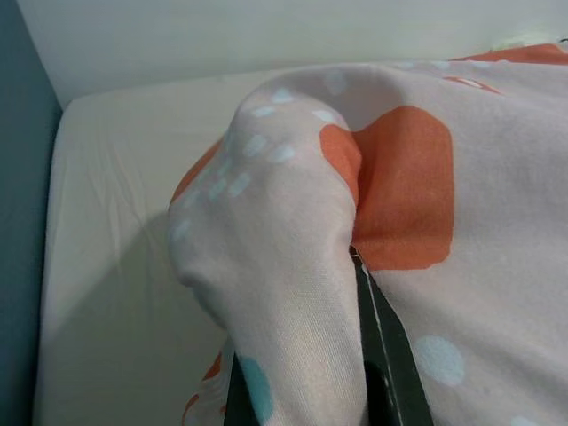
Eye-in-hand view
Q: Is the distance from the camera to the surface at (20, 246) smaller than the distance from the camera to the surface at (555, 317)? Answer yes or no.
A: No.
Q: Which is nearer to us in this shot, the surface at (139, 235) or the surface at (415, 413)?
A: The surface at (415, 413).
Q: How far do you reckon the surface at (485, 213) is from the surface at (20, 246)?
A: 52.0 cm.
Q: I want to know how far the surface at (285, 167) is from the camera.
A: 9.6 cm.
Q: Please report the distance between the lens and the surface at (90, 279).
A: 44.5 cm.
Q: Looking at this photo, what's the depth of the surface at (485, 213)?
A: 10.2 cm.
Q: Report the point-to-point distance between the surface at (90, 279) and the surface at (285, 167).
A: 43.4 cm.
